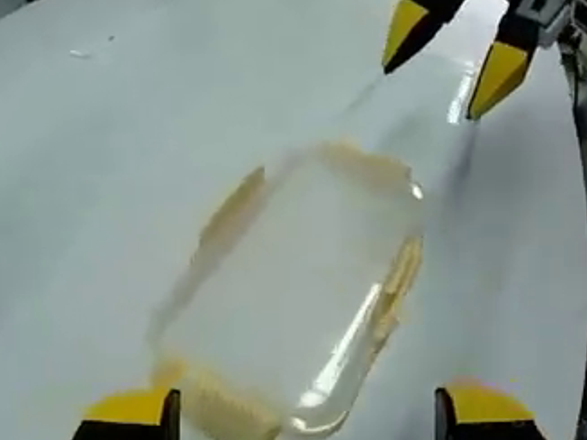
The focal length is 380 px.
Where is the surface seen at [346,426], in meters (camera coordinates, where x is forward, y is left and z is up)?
(0.151, -0.022, -0.092)

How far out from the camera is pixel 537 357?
6.55 inches

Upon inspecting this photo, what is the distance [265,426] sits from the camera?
0.494 feet

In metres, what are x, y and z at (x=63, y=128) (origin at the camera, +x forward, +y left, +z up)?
(0.302, 0.215, 0.082)

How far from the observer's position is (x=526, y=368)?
163 millimetres

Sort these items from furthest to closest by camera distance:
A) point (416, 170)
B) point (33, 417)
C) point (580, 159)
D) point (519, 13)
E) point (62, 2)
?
point (62, 2) → point (580, 159) → point (416, 170) → point (519, 13) → point (33, 417)

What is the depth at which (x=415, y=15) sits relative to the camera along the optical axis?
0.20 meters

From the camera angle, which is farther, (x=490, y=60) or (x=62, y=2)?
(x=62, y=2)

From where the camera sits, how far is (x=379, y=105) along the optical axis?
1.059 feet

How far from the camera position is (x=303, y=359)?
0.568ft

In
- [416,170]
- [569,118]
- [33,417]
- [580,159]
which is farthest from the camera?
[569,118]

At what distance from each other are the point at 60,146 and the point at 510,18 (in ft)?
1.14

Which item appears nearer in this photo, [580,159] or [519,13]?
[519,13]

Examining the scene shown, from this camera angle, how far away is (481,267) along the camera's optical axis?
207 mm

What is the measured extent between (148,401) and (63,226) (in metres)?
0.17

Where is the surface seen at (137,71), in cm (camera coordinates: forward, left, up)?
(36.9, 17.2, 15.9)

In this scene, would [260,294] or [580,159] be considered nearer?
[260,294]

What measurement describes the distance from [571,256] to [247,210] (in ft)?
0.73

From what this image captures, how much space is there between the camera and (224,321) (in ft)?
0.61

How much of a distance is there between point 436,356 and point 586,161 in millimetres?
331

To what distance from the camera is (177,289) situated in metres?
0.20

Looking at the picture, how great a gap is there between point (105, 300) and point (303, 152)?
16.8 cm
